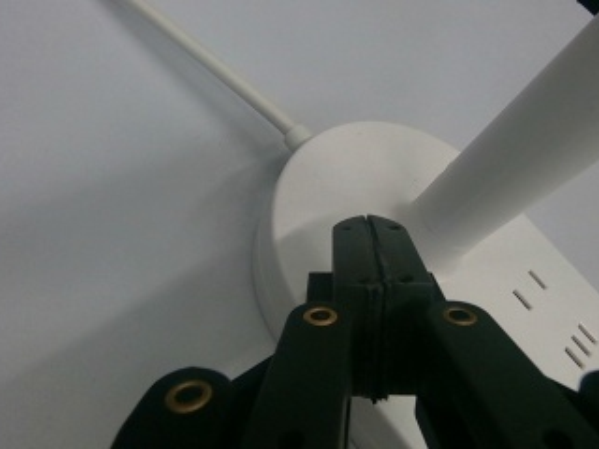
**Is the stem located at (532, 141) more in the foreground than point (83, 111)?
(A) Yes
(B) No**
(A) Yes

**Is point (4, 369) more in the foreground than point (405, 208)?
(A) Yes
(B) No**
(A) Yes

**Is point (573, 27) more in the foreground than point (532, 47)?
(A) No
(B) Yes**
(A) No

